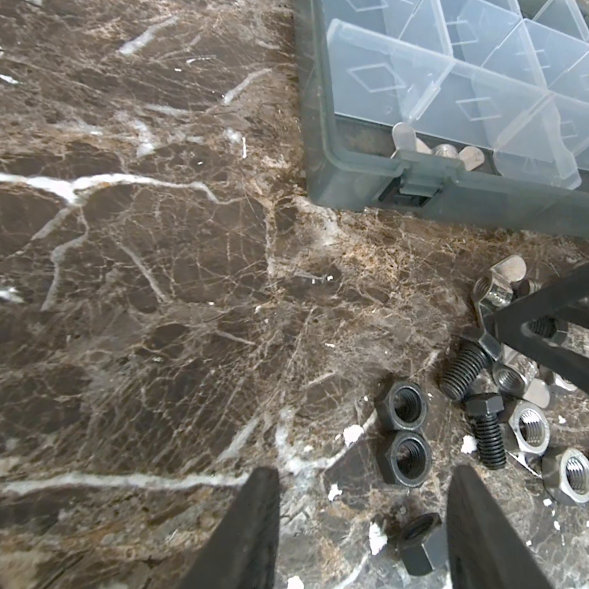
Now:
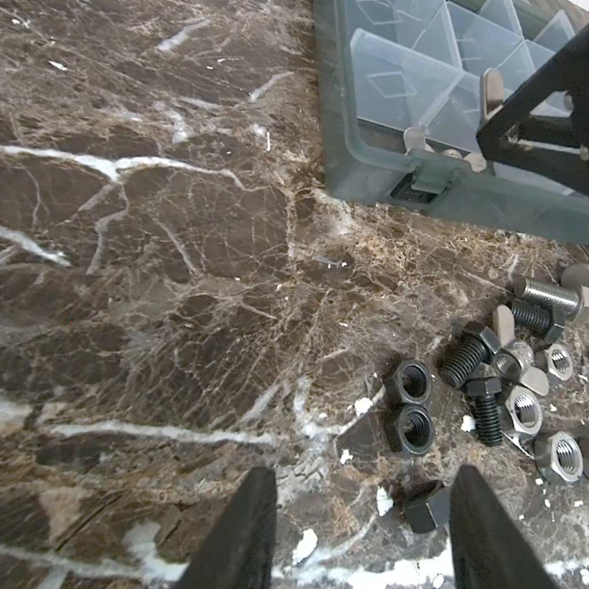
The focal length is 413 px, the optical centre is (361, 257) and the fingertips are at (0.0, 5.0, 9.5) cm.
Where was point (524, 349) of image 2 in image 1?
[526, 362]
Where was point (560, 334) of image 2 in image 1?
[566, 338]
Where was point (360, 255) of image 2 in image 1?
[347, 266]
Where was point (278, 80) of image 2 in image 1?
[255, 78]
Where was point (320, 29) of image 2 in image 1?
[300, 19]
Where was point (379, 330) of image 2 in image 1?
[370, 348]
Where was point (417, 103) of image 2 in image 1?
[406, 96]
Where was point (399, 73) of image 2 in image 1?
[384, 64]
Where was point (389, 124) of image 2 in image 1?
[377, 120]
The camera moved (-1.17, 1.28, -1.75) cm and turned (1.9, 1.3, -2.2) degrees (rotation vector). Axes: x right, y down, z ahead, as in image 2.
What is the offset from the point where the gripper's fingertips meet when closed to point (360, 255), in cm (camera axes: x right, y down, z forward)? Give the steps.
Match in image 1: (347, 266)
Lens distortion: small
With the camera's turn undone = (347, 266) rotated by (-1.9, -1.3, 2.2) degrees = (337, 279)
Disparity in y = 279 - 255 = 24 px
Pixels from centre = 279 - 257 = 22 px
Depth = (focal length * move down - pixels from centre * move ahead) / disparity = (413 * 1.28 - 22 * (-1.75)) / 24 = (528.64 - (-38.5)) / 24 = 567.14 / 24 = 23.6 cm
Right of the camera = (x - centre x) * depth / focal length = (360 - 361) * 23.6 / 413 = -0.1 cm
Down from the camera = (y - centre y) * depth / focal length = (255 - 257) * 23.6 / 413 = -0.1 cm
From the fingertips = (right, down, depth) - fingertips = (-0.1, -0.1, 23.6) - (0.0, 5.0, 9.5) = (-0.1, -5.1, 14.1) cm
Is that point where the fingertips would close? no
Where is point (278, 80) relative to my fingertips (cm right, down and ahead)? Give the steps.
Match in image 1: (255, 78)
Lens distortion: small
With the camera's turn undone = (255, 78) rotated by (-1.9, -1.3, 2.2) degrees = (253, 89)
Disparity in x = 253 - 278 = -25 px
Pixels from centre = 253 - 361 = -108 px
Depth = (focal length * move right - pixels from centre * move ahead) / disparity = (413 * (-1.17) - (-108) * (-1.75)) / (-25) = (-483.21 - 189) / (-25) = -672.21 / (-25) = 26.9 cm
Right of the camera ≈ -5.4 cm
Down from the camera ≈ -10.8 cm
From the fingertips = (right, down, depth) - fingertips = (-5.4, -10.8, 26.9) - (0.0, 5.0, 9.5) = (-5.4, -15.8, 17.4) cm
Is that point where the fingertips would close? no
